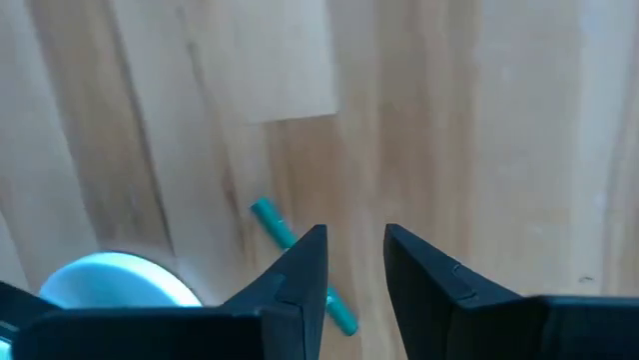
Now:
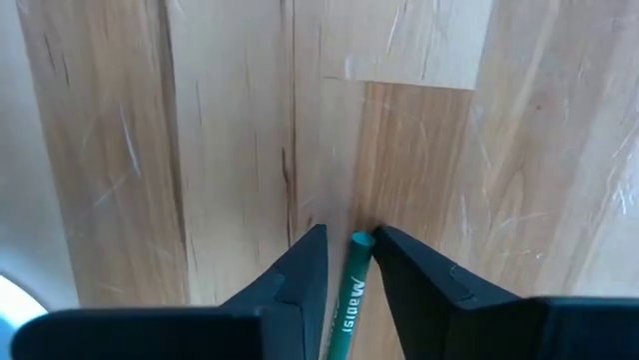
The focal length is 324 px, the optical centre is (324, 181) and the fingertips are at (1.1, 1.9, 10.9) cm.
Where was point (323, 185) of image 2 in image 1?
[254, 197]
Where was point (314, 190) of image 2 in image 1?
[248, 201]
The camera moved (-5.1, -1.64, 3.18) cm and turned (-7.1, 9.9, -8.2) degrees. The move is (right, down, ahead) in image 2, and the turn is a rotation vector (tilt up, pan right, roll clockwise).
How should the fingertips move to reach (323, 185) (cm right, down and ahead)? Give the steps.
In image 1: (254, 197)
Lens distortion: small
Corrected for the turn = (254, 197) rotated by (7.1, -9.9, 8.2) degrees = (194, 142)
Shift in x = 194 - 323 = -129 px
Pixels from centre = 194 - 324 = -130 px
Depth = (focal length * move right - pixels from centre * move ahead) / shift = (324 * (-5.1) - (-130) * 3.18) / (-129) = (-1652.4 - (-413.4)) / (-129) = -1239 / (-129) = 9.6 cm
Right of the camera = (x - centre x) * depth / focal length = (323 - 324) * 9.6 / 324 = 0.0 cm
Down from the camera = (y - centre y) * depth / focal length = (185 - 181) * 9.6 / 324 = 0.1 cm
Offset = (right, down, depth) - fingertips = (0.0, 0.1, 9.6) - (1.1, 1.9, 10.9) = (-1.1, -1.8, -1.3) cm
Is that point where the fingertips would close? no
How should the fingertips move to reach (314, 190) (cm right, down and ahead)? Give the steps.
In image 1: (248, 201)
Lens distortion: small
Corrected for the turn = (248, 201) rotated by (7.1, -9.9, 8.2) degrees = (186, 145)
Shift in x = 186 - 314 = -128 px
Pixels from centre = 186 - 324 = -138 px
Depth = (focal length * move right - pixels from centre * move ahead) / shift = (324 * (-5.1) - (-138) * 3.18) / (-128) = (-1652.4 - (-438.84)) / (-128) = -1213.56 / (-128) = 9.5 cm
Right of the camera = (x - centre x) * depth / focal length = (314 - 324) * 9.5 / 324 = -0.3 cm
Down from the camera = (y - centre y) * depth / focal length = (190 - 181) * 9.5 / 324 = 0.3 cm
Offset = (right, down, depth) - fingertips = (-0.3, 0.3, 9.5) - (1.1, 1.9, 10.9) = (-1.4, -1.6, -1.4) cm
Is that point where the fingertips would close? no
